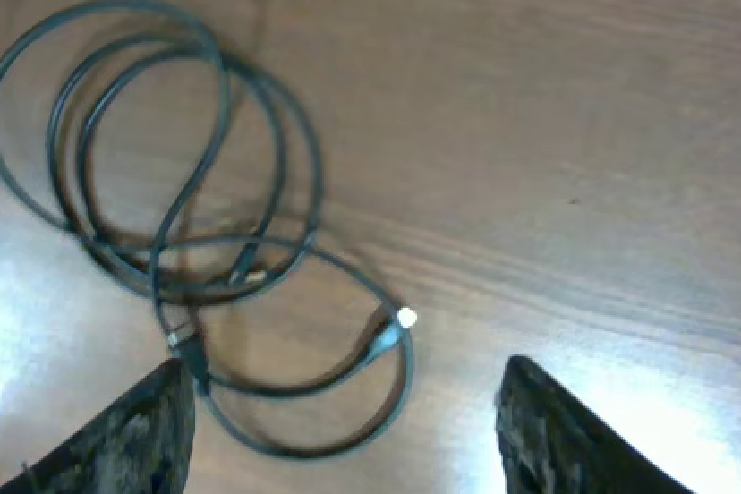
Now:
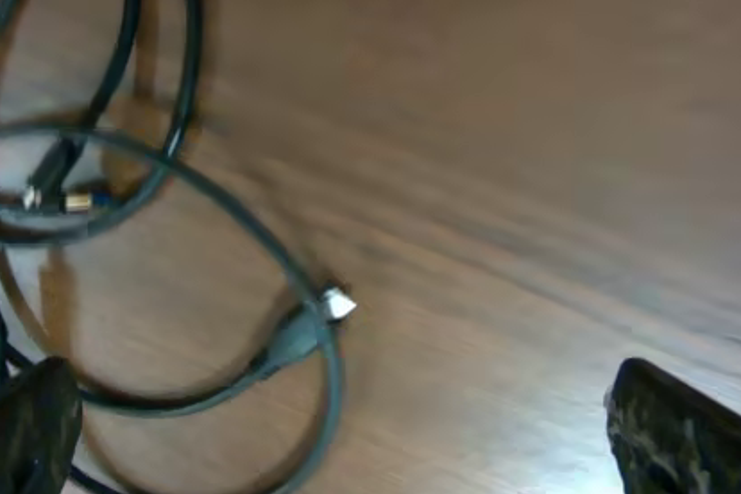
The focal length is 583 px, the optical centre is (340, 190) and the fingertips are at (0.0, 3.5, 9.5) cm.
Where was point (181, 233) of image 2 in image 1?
[311, 288]
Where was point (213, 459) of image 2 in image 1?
[335, 419]
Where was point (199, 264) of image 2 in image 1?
[324, 304]
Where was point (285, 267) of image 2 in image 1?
[379, 298]
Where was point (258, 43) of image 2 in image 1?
[353, 182]
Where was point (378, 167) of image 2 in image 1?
[423, 242]
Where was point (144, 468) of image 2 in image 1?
[289, 432]
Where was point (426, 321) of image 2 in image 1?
[455, 321]
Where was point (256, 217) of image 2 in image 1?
[360, 273]
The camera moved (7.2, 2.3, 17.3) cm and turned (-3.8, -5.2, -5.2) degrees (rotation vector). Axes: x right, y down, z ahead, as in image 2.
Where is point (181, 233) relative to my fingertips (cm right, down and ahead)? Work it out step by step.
Same point in image 1: (311, 288)
Lens distortion: small
Corrected for the turn = (311, 288) rotated by (3.8, 5.2, 5.2) degrees = (357, 248)
Parallax in x = 357 - 181 = 176 px
Pixels from centre = 357 - 340 = 17 px
Depth = (focal length * move right - pixels from centre * move ahead) / parallax = (583 * 7.2 - 17 * 17.3) / 176 = (4197.6 - 294.1) / 176 = 3903.5 / 176 = 22.2 cm
Right of the camera = (x - centre x) * depth / focal length = (181 - 340) * 22.2 / 583 = -6.1 cm
Down from the camera = (y - centre y) * depth / focal length = (233 - 190) * 22.2 / 583 = 1.6 cm
From the fingertips = (right, down, depth) - fingertips = (-6.1, 1.6, 22.2) - (0.0, 3.5, 9.5) = (-6.1, -1.9, 12.7) cm
Between the fingers? no
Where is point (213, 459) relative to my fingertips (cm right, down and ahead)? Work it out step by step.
Same point in image 1: (335, 419)
Lens distortion: small
Corrected for the turn = (335, 419) rotated by (3.8, 5.2, 5.2) degrees = (369, 377)
Parallax in x = 369 - 213 = 156 px
Pixels from centre = 369 - 340 = 29 px
Depth = (focal length * move right - pixels from centre * move ahead) / parallax = (583 * 7.2 - 29 * 17.3) / 156 = (4197.6 - 501.7) / 156 = 3695.9 / 156 = 23.7 cm
Right of the camera = (x - centre x) * depth / focal length = (213 - 340) * 23.7 / 583 = -5.2 cm
Down from the camera = (y - centre y) * depth / focal length = (459 - 190) * 23.7 / 583 = 10.9 cm
From the fingertips = (right, down, depth) - fingertips = (-5.2, 10.9, 23.7) - (0.0, 3.5, 9.5) = (-5.2, 7.4, 14.2) cm
Between the fingers? no
